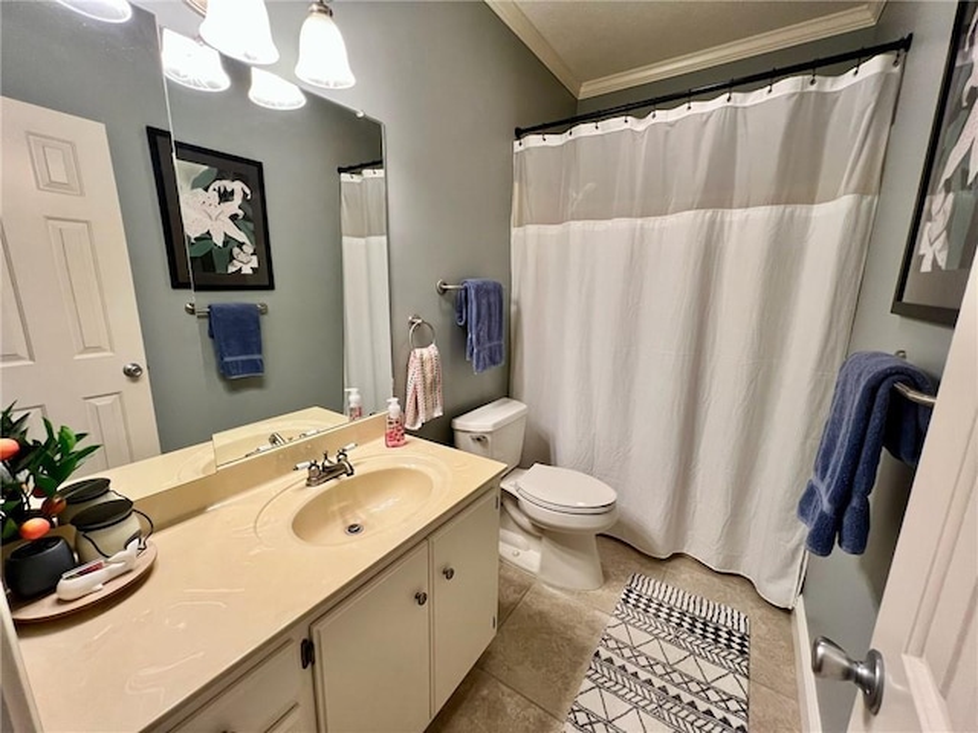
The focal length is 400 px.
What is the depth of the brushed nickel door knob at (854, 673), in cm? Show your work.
Edges: (811, 642), (883, 692)
Actual size ~ 11.3 cm
Size in pixels = sqrt((883 - 811)**2 + (692 - 642)**2) = 88 px
Depth = focal length * actual size / size in pixels = 400 * 11.3 / 88 = 51.4 cm
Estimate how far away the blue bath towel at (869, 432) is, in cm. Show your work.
Edges: (889, 353), (826, 556)
Actual size ~ 40.7 cm
Size in pixels = sqrt((889 - 826)**2 + (556 - 353)**2) = 213 px
Depth = focal length * actual size / size in pixels = 400 * 40.7 / 213 = 76.4 cm
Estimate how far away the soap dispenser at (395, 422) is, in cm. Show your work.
Edges: (395, 397), (395, 447)
Actual size ~ 17.7 cm
Size in pixels = 447 - 397 = 50 px
Depth = focal length * actual size / size in pixels = 400 * 17.7 / 50 = 141.6 cm
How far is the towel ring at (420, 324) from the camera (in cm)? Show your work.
Edges: (414, 314), (414, 348)
Actual size ~ 13.6 cm
Size in pixels = 348 - 314 = 34 px
Depth = focal length * actual size / size in pixels = 400 * 13.6 / 34 = 160.0 cm
